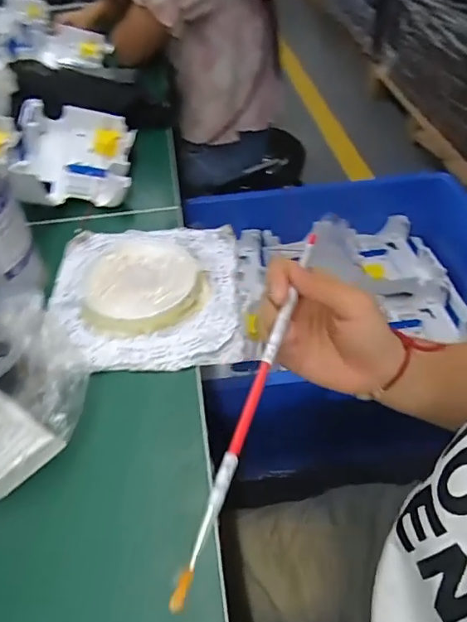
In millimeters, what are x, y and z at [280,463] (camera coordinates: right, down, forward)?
(79, 253, 813)

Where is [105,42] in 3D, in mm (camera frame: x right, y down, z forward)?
(-251, -530, 902)

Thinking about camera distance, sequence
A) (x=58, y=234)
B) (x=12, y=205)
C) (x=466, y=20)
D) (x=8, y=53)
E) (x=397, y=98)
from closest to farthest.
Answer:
1. (x=12, y=205)
2. (x=58, y=234)
3. (x=8, y=53)
4. (x=466, y=20)
5. (x=397, y=98)

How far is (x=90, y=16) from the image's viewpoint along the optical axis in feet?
3.187

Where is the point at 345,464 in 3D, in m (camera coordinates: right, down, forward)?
(0.187, 0.254, 0.810)

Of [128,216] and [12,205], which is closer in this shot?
[12,205]

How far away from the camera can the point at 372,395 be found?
1.159 feet

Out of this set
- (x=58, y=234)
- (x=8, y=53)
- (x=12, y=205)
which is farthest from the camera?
(x=8, y=53)

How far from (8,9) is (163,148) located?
0.711 metres

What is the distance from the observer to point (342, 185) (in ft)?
2.849

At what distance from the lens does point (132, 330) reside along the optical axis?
0.458 m

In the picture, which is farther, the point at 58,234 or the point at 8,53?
the point at 8,53

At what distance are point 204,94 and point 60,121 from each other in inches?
13.80

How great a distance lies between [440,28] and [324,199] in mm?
1145

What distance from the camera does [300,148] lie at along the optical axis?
1.200m

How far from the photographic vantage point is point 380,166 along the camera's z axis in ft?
6.013

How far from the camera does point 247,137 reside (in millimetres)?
977

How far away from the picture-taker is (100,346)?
0.451m

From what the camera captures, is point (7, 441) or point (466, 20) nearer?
point (7, 441)

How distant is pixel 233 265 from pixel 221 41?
0.555m

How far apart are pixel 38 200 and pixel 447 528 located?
1.732 feet

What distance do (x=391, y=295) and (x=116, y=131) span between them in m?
0.517

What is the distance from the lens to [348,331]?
0.320 metres
